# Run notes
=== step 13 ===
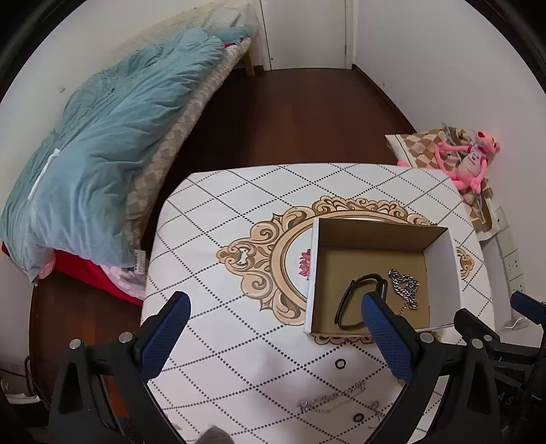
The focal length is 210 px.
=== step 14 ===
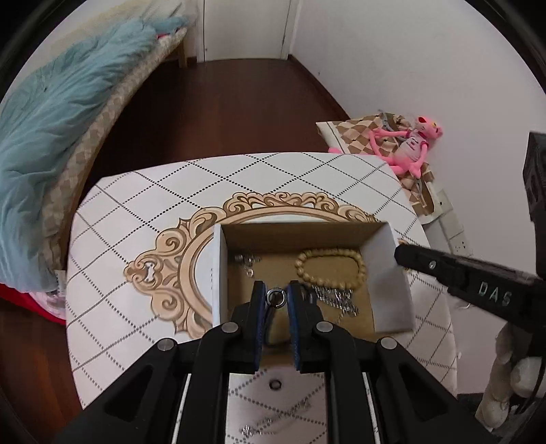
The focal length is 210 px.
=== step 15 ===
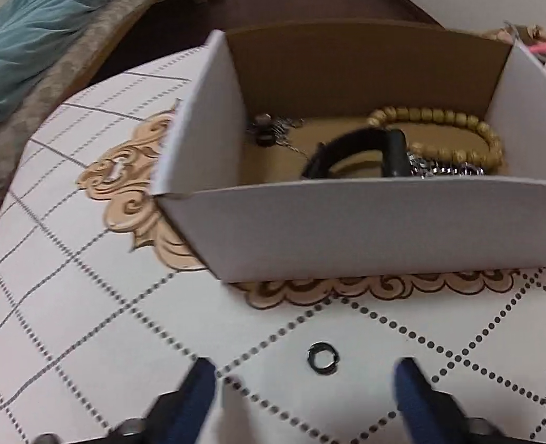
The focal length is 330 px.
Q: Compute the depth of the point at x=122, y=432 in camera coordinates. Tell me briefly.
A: Its depth is about 6.6 cm.
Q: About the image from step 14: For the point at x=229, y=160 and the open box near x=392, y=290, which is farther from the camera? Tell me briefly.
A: I'd go with the point at x=229, y=160.
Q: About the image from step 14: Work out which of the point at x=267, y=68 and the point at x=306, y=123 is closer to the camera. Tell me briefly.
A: It's the point at x=306, y=123.
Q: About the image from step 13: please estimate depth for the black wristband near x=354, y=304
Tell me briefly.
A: Looks like 23.3 cm.
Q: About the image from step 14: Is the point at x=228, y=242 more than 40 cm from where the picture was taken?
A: no
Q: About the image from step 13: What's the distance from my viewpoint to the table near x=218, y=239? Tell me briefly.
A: That's 29.9 cm.
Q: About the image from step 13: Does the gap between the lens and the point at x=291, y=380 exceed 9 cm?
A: yes
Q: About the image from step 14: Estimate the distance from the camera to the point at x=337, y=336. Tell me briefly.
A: Roughly 6.7 cm.
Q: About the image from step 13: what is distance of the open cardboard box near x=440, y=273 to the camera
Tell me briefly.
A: 20.0 cm.
